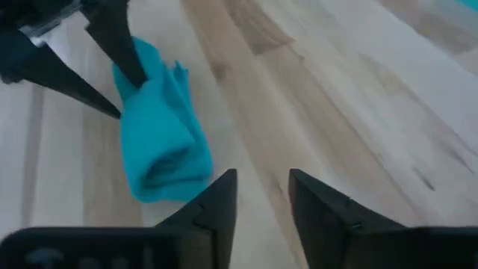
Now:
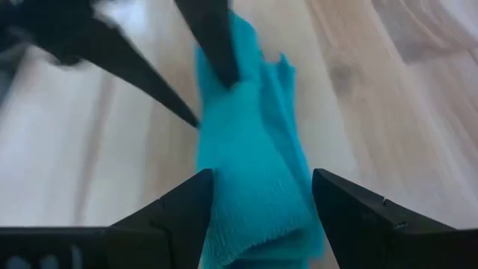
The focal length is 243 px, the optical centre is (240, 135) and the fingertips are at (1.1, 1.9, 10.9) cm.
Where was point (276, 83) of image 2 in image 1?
[175, 79]
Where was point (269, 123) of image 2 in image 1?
[172, 105]
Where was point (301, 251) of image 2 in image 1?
[197, 168]
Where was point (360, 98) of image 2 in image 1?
[231, 82]
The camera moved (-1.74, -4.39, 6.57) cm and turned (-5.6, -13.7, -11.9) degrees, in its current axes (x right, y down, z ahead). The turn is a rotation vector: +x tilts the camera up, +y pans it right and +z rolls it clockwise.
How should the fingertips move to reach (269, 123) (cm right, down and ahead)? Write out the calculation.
Same point in image 1: (172, 105)
Lens distortion: small
Without the rotation = (172, 105) rotated by (5.6, 13.7, 11.9) degrees = (241, 75)
Shift in y = 75 - 123 = -48 px
Pixels from centre = 75 - 135 = -60 px
Depth = (focal length · move down - pixels from centre · move ahead) / shift = (243 · (-4.39) - (-60) · 6.57) / (-48) = (-1066.77 - (-394.2)) / (-48) = -672.57 / (-48) = 14.0 cm
Right of the camera = (x - centre x) · depth / focal length = (269 - 240) · 14.0 / 243 = 1.7 cm
Down from the camera = (y - centre y) · depth / focal length = (123 - 135) · 14.0 / 243 = -0.7 cm
Offset = (right, down, depth) - fingertips = (1.7, -0.7, 14.0) - (1.1, 1.9, 10.9) = (0.6, -2.6, 3.1) cm
Between the fingers? no
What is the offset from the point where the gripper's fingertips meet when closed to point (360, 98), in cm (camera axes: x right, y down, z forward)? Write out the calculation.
Same point in image 1: (231, 82)
Lens distortion: small
Without the rotation = (231, 82) rotated by (5.6, 13.7, 11.9) degrees = (304, 60)
Shift in x = 304 - 360 = -56 px
Pixels from centre = 304 - 240 = 64 px
Depth = (focal length · move right - pixels from centre · move ahead) / shift = (243 · (-1.74) - 64 · 6.57) / (-56) = (-422.82 - 420.48) / (-56) = -843.3 / (-56) = 15.1 cm
Right of the camera = (x - centre x) · depth / focal length = (360 - 240) · 15.1 / 243 = 7.5 cm
Down from the camera = (y - centre y) · depth / focal length = (98 - 135) · 15.1 / 243 = -2.3 cm
Offset = (right, down, depth) - fingertips = (7.5, -2.3, 15.1) - (1.1, 1.9, 10.9) = (6.4, -4.2, 4.2) cm
Between the fingers? no
